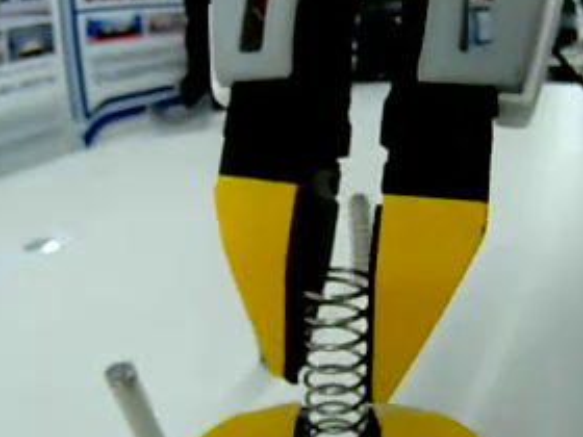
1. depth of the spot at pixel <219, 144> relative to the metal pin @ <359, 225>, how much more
54.9 cm.
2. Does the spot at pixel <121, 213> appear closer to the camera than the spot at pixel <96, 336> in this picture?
No.
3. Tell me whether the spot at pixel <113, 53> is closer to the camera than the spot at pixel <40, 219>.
No.
